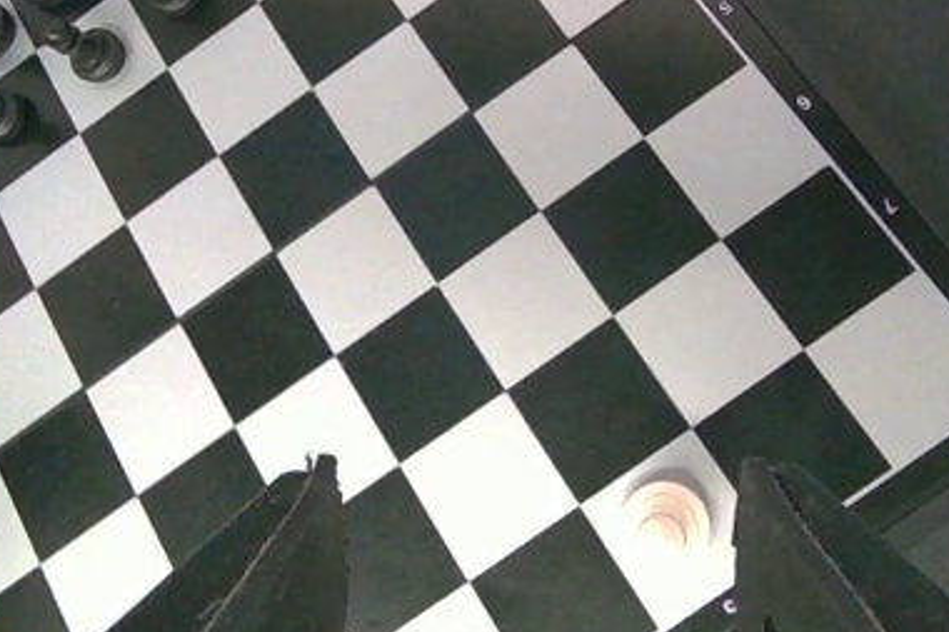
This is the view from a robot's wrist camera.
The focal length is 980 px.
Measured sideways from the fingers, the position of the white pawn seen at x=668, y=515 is 0.030 metres right.
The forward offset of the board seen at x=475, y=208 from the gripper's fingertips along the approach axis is 0.149 metres.
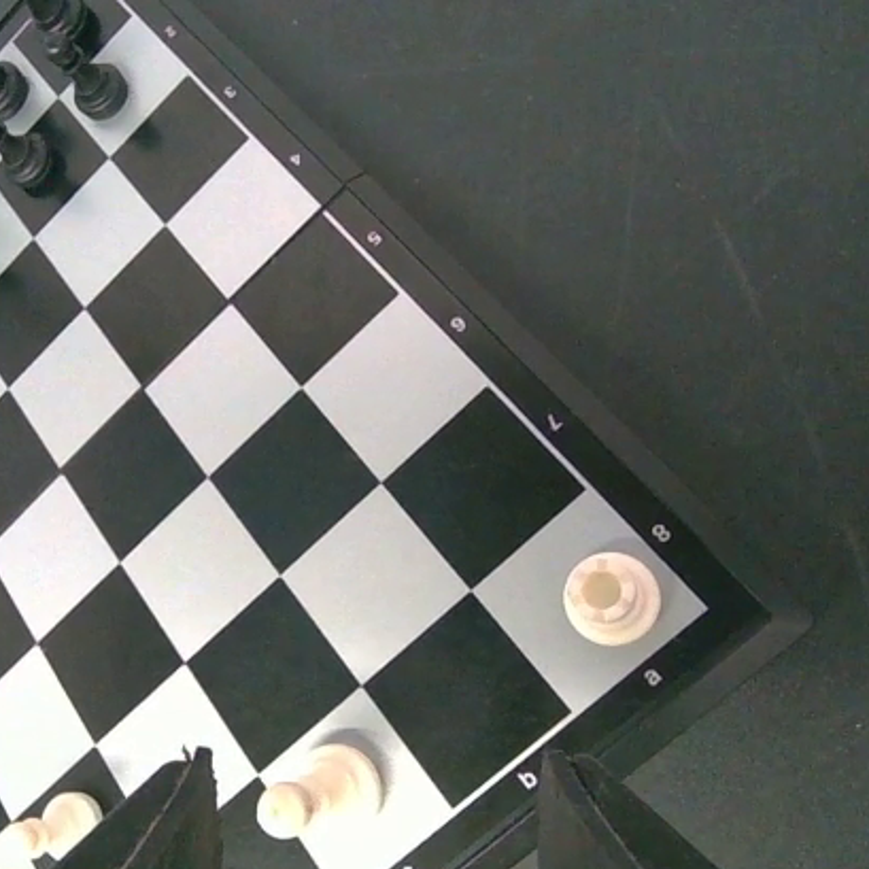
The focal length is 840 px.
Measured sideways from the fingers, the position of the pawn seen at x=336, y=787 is 0.007 metres left.
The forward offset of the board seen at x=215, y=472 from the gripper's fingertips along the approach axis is 0.114 metres.
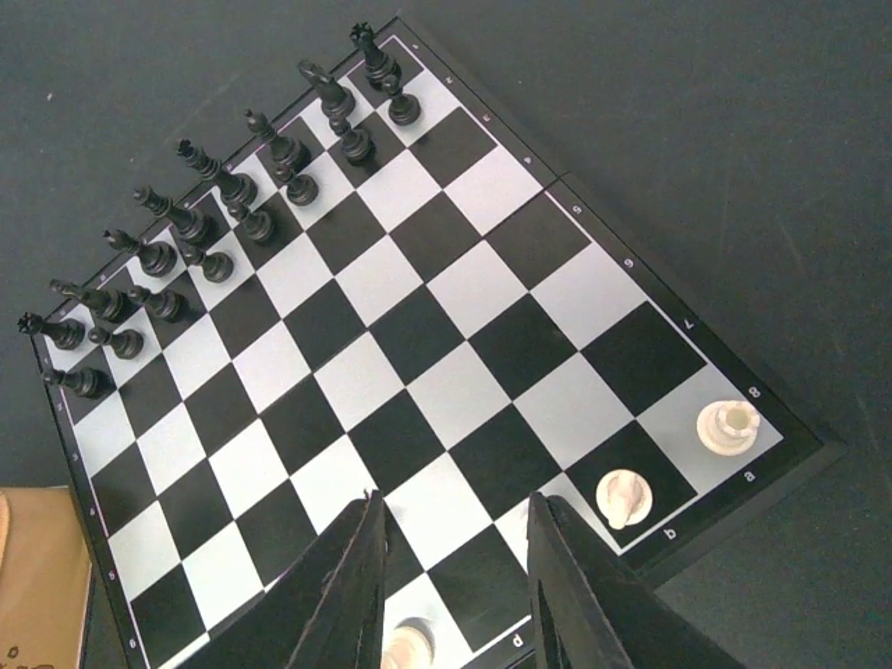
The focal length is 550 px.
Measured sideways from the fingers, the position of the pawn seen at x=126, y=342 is 0.164 metres left.
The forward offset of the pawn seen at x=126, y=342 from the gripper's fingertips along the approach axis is 0.170 metres.
